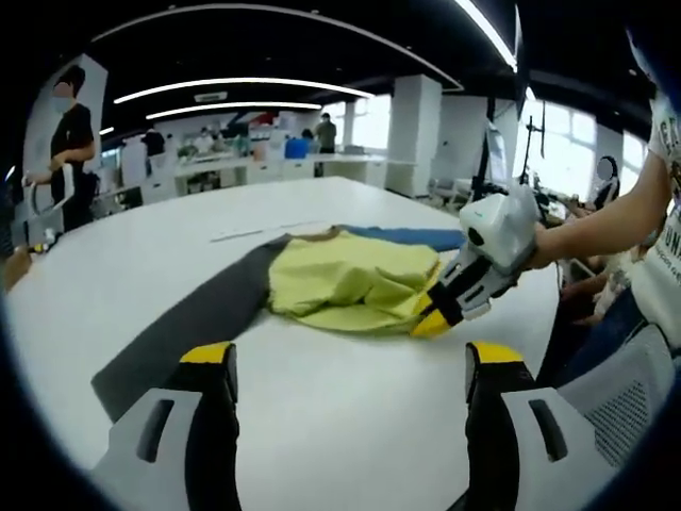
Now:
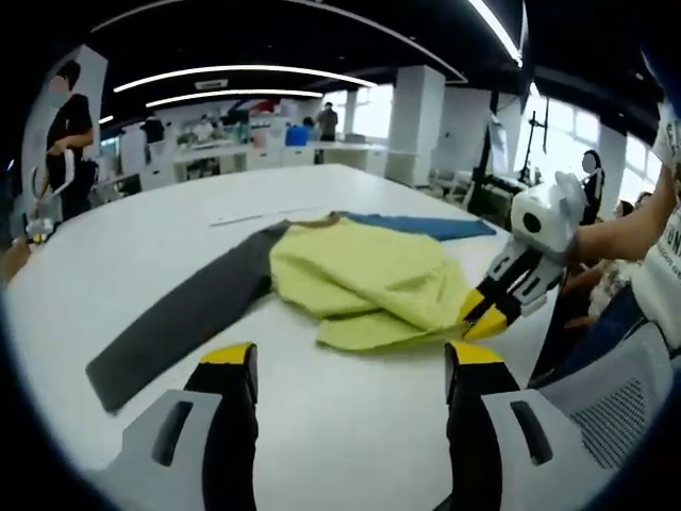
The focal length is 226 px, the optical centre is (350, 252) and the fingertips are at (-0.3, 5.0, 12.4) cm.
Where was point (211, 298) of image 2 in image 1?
[214, 311]
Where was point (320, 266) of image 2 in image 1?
[320, 279]
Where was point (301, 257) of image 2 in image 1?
[302, 270]
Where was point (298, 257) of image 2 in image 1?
[299, 270]
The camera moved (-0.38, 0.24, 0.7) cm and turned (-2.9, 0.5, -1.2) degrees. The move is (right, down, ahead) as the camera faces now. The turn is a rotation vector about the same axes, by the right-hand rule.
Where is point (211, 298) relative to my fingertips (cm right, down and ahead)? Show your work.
Match in image 1: (214, 311)
Lens distortion: too large to triangulate
Depth ≈ 25.3 cm
Right of the camera ≈ -18.3 cm
Down from the camera ≈ 6.1 cm
Offset = (right, down, depth) - fingertips = (-18.3, 6.1, 25.3) - (-0.3, 5.0, 12.4) = (-18.0, 1.1, 12.9) cm
If I closed now, would that point be between the fingertips? no
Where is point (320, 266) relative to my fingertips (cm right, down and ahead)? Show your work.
Match in image 1: (320, 279)
Lens distortion: small
With the camera's turn undone = (320, 279) rotated by (2.9, -0.5, 1.2) degrees = (318, 267)
Parallax in x = 318 - 320 = -2 px, too small to triangulate
Depth ≈ 32.7 cm
Right of the camera = (x - centre x) × depth / focal length = (320 - 350) × 32.7 / 226 = -4.3 cm
Down from the camera = (y - centre y) × depth / focal length = (266 - 252) × 32.7 / 226 = 2.0 cm
Offset = (right, down, depth) - fingertips = (-4.3, 2.0, 32.7) - (-0.3, 5.0, 12.4) = (-4.0, -3.0, 20.3) cm
If I closed now, would that point be between the fingertips? no
